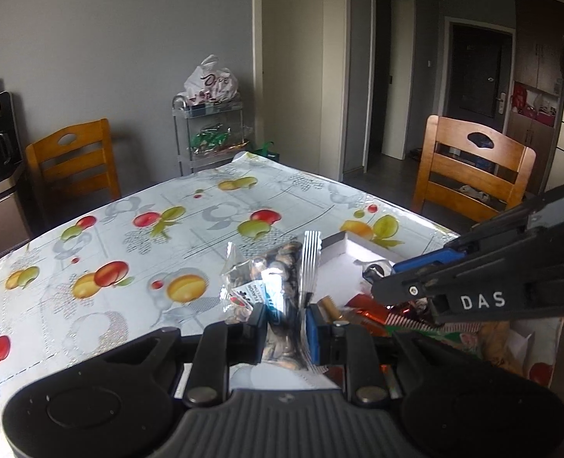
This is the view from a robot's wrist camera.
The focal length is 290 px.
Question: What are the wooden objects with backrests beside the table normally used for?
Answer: They are normally used for sitting on.

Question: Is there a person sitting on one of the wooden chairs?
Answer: No, nobody is.

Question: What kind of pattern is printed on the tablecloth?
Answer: Colourful fruit and leaves

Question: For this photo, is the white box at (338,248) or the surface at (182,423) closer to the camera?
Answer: the surface at (182,423)

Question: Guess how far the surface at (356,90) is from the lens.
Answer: 225.7 cm

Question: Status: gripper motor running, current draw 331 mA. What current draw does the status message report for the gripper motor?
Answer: 331 mA

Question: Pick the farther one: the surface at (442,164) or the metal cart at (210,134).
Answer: the metal cart at (210,134)

